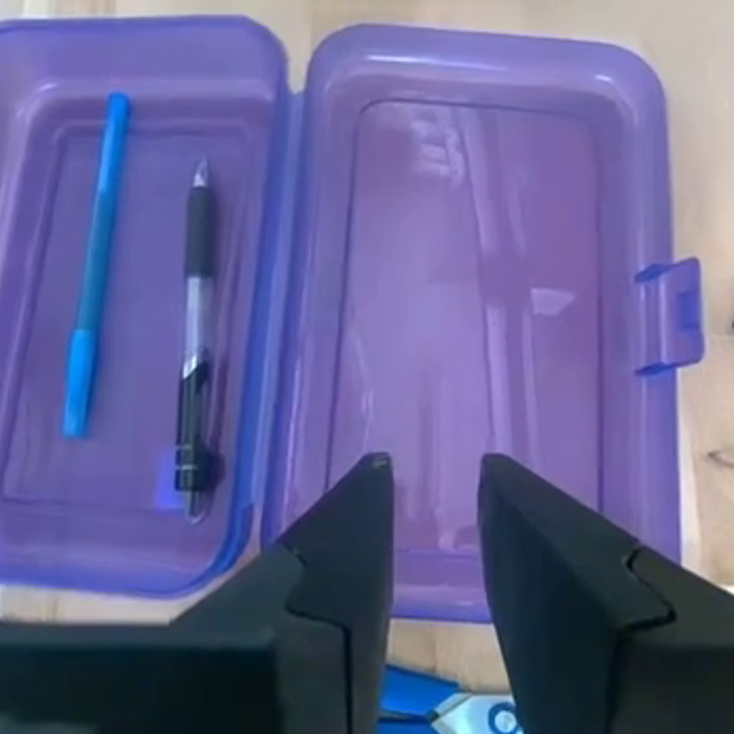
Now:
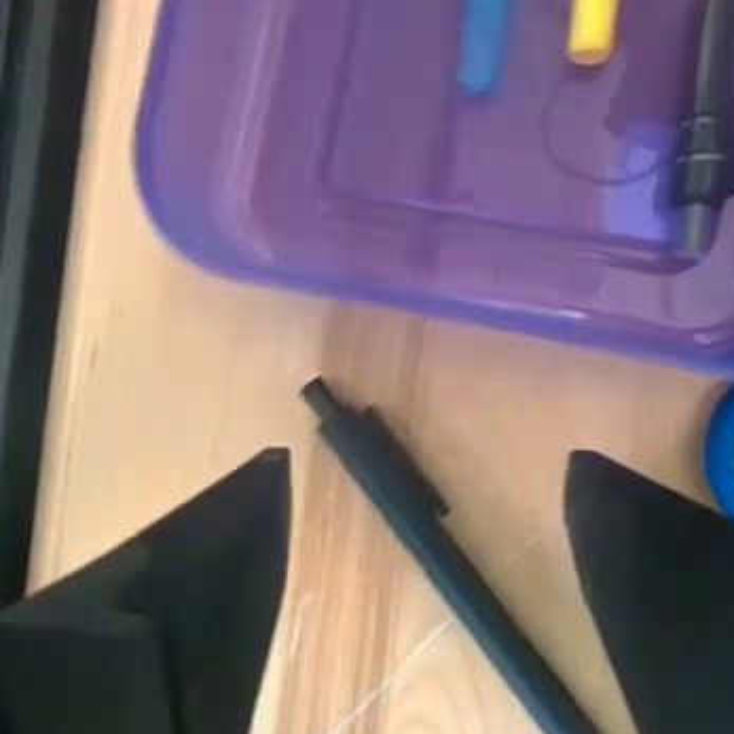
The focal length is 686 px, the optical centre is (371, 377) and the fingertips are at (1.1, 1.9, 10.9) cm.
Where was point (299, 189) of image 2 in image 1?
out of view
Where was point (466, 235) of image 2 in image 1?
[83, 517]
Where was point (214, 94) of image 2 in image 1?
out of view
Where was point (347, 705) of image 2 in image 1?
out of view
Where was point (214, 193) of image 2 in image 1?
out of view
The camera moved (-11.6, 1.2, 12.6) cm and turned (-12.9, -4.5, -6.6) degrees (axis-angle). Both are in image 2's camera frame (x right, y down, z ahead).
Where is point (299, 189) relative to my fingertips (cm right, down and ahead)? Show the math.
In image 1: out of view, so can't triangulate
Depth ≈ 15.4 cm
Right of the camera = (x - centre x) × depth / focal length = (299 - 371) × 15.4 / 686 = -1.6 cm
Down from the camera = (y - centre y) × depth / focal length = (189 - 377) × 15.4 / 686 = -4.2 cm
From the fingertips = (right, down, depth) - fingertips = (-1.6, -4.2, 15.4) - (1.1, 1.9, 10.9) = (-2.7, -6.1, 4.5) cm
Between the fingers? no
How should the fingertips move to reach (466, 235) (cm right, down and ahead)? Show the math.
In image 1: (83, 517)
Lens distortion: small
Without the rotation = (83, 517) rotated by (12.9, 4.5, 6.6) degrees = (143, 330)
Disparity in x = 143 - 466 = -323 px
Pixels from centre = 143 - 371 = -228 px
Depth = (focal length × move right - pixels from centre × move ahead) / disparity = (686 × (-11.6) - (-228) × 12.6) / (-323) = (-7957.6 - (-2872.8)) / (-323) = -5084.8 / (-323) = 15.7 cm
Right of the camera = (x - centre x) × depth / focal length = (466 - 371) × 15.7 / 686 = 2.2 cm
Down from the camera = (y - centre y) × depth / focal length = (235 - 377) × 15.7 / 686 = -3.2 cm
From the fingertips = (right, down, depth) - fingertips = (2.2, -3.2, 15.7) - (1.1, 1.9, 10.9) = (1.1, -5.1, 4.8) cm
Between the fingers? no
